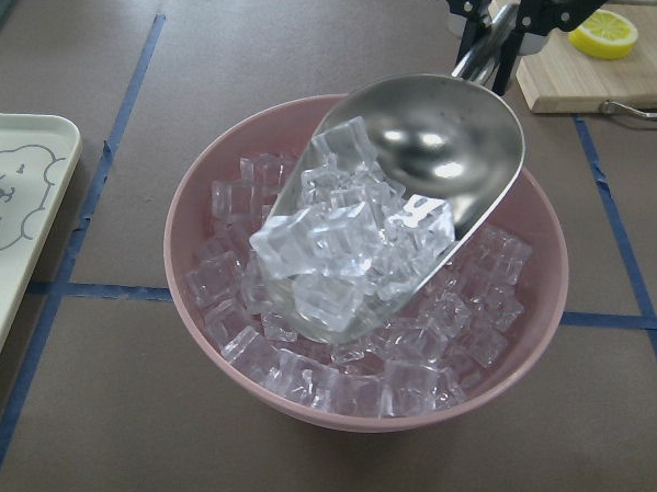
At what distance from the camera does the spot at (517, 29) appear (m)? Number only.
0.299
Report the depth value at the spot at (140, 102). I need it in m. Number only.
0.445
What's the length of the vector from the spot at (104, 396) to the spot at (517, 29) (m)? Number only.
0.324
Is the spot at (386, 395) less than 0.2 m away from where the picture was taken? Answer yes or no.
no
